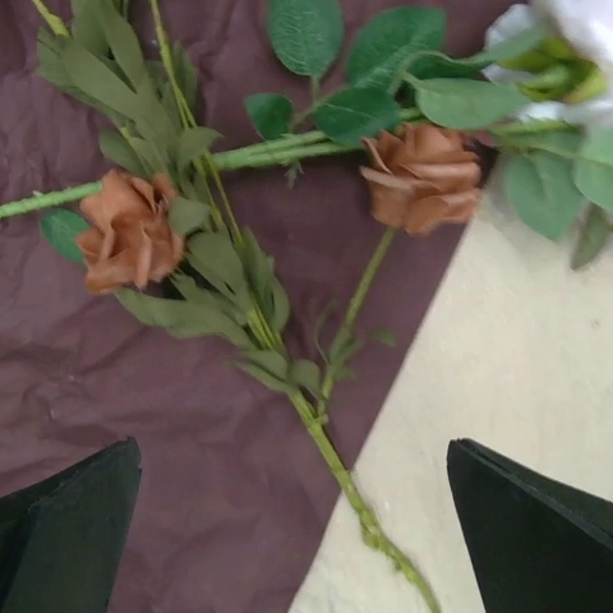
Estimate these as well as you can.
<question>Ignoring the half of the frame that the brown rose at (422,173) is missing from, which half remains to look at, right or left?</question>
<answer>Right.</answer>
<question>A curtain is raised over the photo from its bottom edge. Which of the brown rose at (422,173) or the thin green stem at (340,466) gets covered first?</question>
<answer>The thin green stem.</answer>
